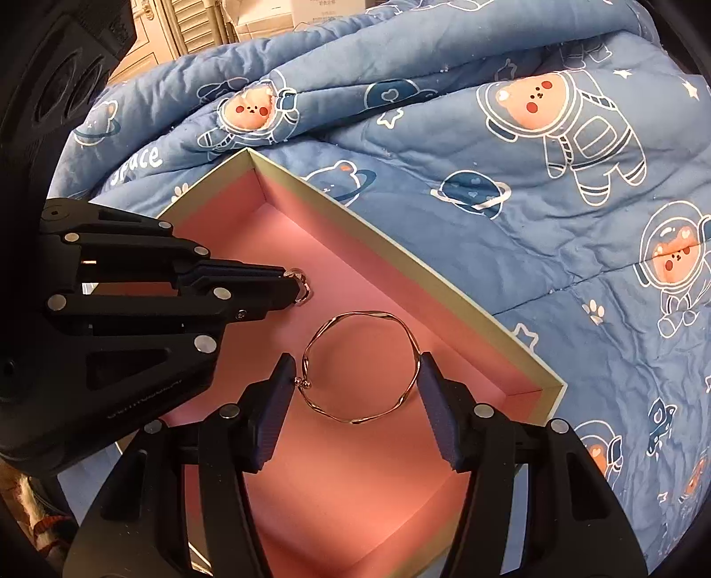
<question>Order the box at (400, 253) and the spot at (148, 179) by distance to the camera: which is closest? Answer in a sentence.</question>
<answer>Of the spot at (148, 179) and the box at (400, 253), the one nearer the lens is the box at (400, 253).</answer>
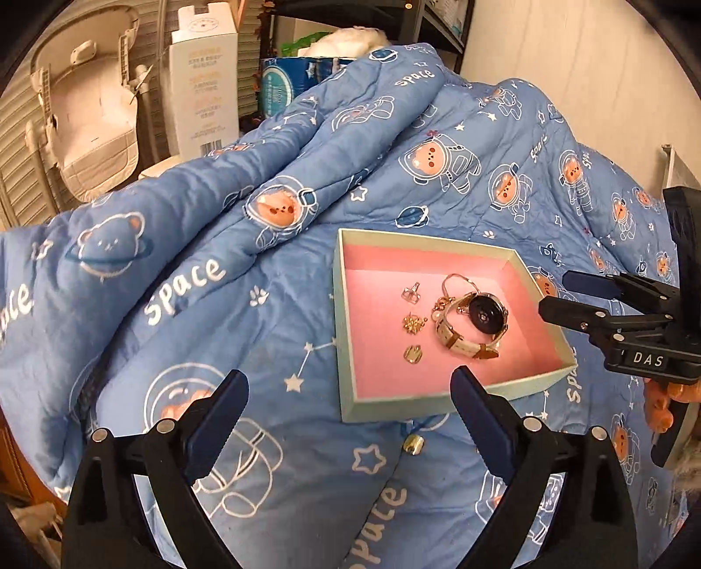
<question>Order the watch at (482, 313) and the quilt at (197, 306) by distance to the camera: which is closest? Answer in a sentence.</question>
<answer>Of the quilt at (197, 306) and the watch at (482, 313), the one nearer the lens is the quilt.</answer>
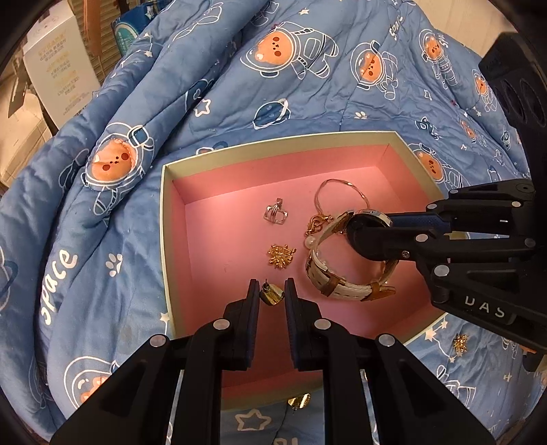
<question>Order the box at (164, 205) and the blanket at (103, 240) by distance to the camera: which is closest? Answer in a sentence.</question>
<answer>Of the blanket at (103, 240) and the box at (164, 205), the one nearer the lens is the box.</answer>
